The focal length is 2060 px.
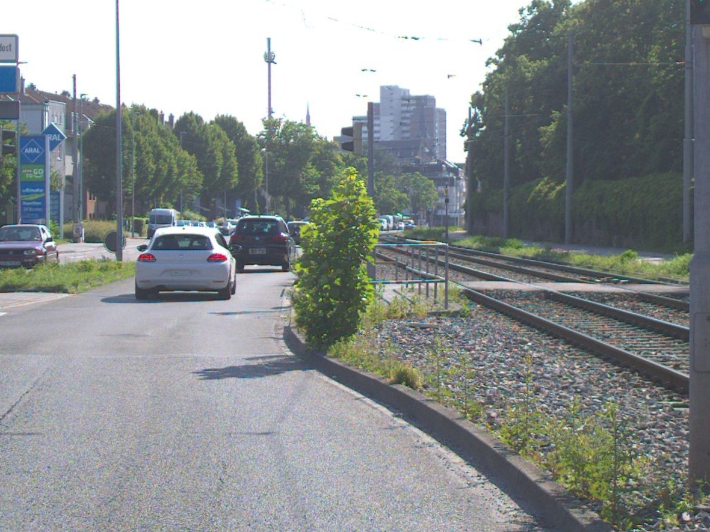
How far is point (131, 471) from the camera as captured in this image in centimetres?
1260

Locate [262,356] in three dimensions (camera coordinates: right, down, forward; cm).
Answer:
(-106, 102, 2348)

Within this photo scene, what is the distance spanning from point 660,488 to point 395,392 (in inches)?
261

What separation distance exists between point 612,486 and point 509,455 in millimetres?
2444

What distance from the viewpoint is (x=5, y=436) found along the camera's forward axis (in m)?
14.5

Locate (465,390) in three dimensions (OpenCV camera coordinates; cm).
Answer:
(94, 105, 1752)

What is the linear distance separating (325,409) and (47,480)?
4.79 metres

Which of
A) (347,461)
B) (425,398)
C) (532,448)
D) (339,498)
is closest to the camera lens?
(339,498)

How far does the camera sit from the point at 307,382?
63.8 ft

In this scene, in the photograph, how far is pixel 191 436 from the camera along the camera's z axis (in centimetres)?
1463

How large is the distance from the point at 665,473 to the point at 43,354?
12.9 m

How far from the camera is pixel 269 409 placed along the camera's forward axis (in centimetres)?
1656

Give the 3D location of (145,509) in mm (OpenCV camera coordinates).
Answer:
(-1112, 1288, 10965)

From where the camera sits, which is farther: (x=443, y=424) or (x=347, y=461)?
(x=443, y=424)

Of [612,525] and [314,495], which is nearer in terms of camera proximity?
[612,525]

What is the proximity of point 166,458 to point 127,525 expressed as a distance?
2.82 metres

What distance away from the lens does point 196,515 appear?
10.7 meters

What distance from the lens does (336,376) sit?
20244mm

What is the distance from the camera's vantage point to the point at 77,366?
69.5 ft

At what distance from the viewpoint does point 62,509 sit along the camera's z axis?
35.6ft

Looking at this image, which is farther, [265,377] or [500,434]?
[265,377]

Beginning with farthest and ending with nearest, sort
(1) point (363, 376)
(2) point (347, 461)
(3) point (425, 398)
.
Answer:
(1) point (363, 376), (3) point (425, 398), (2) point (347, 461)

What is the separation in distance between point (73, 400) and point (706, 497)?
7.96 metres
